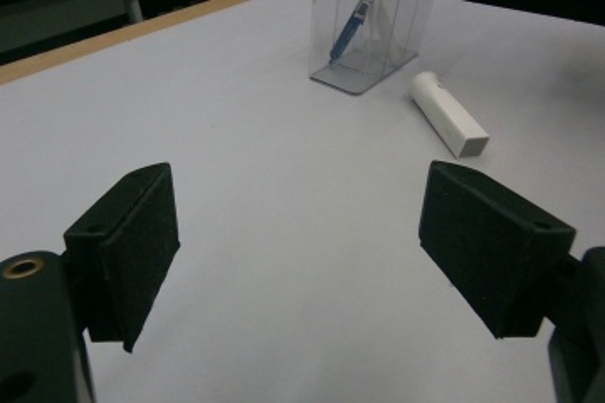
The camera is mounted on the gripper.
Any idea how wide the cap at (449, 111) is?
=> roughly 0.025 metres
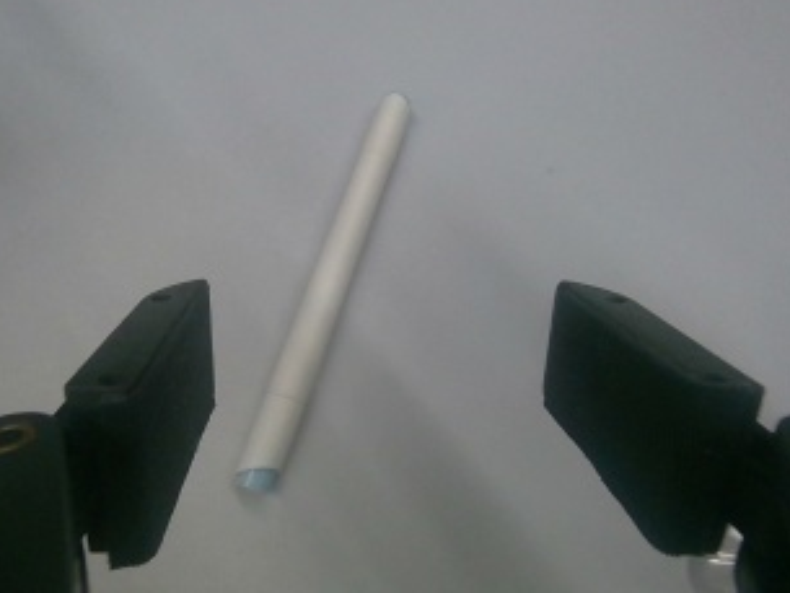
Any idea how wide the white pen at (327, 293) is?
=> roughly 0.014 metres
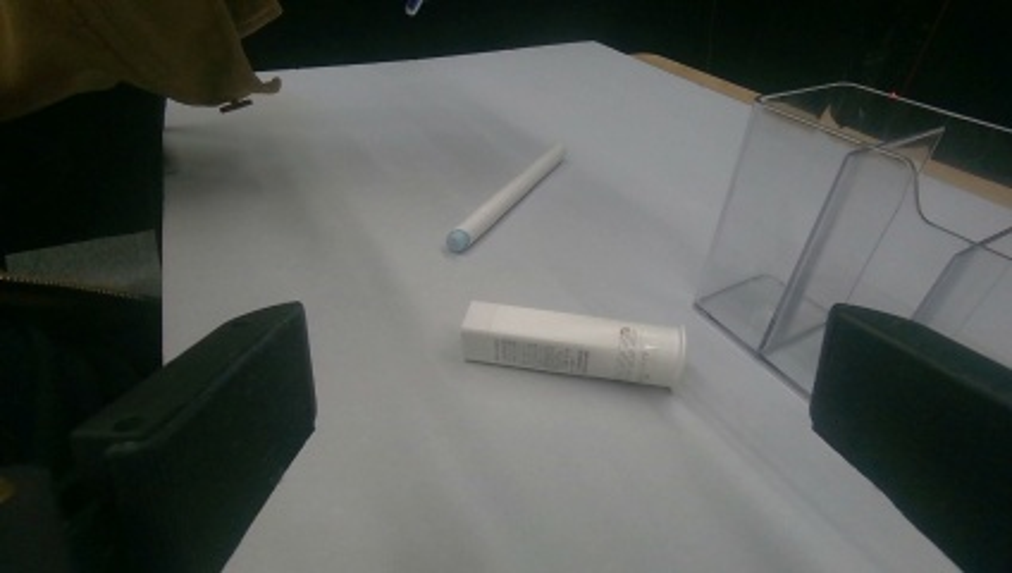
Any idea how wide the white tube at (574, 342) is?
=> roughly 0.023 metres
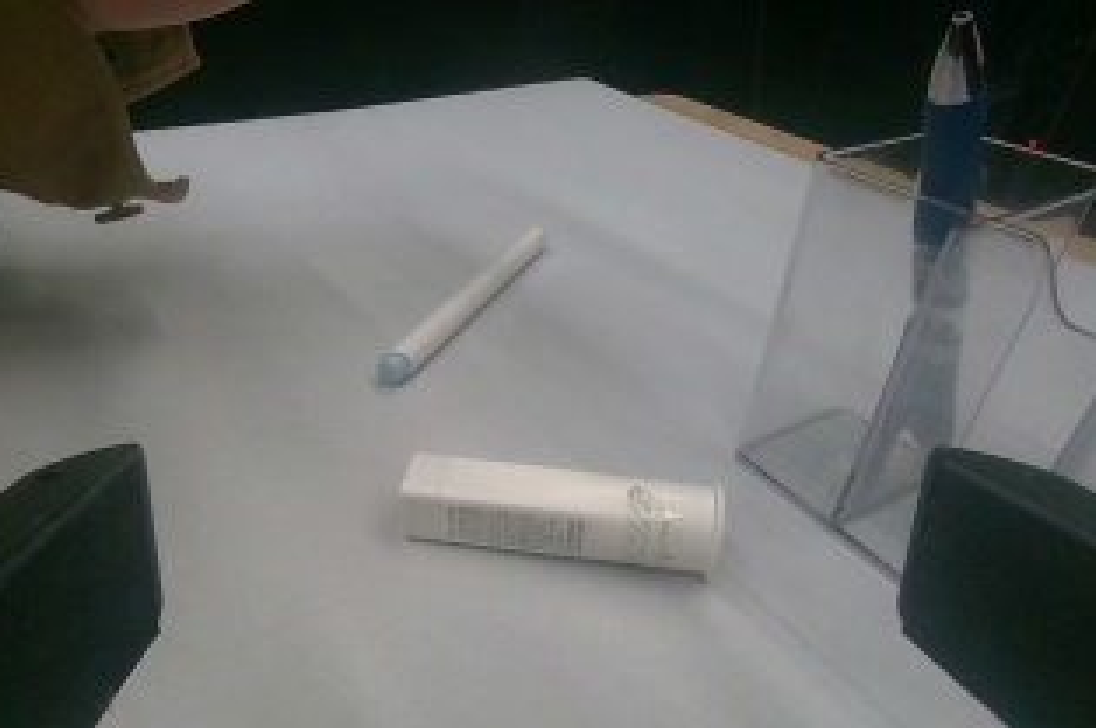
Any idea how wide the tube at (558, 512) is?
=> roughly 0.025 metres
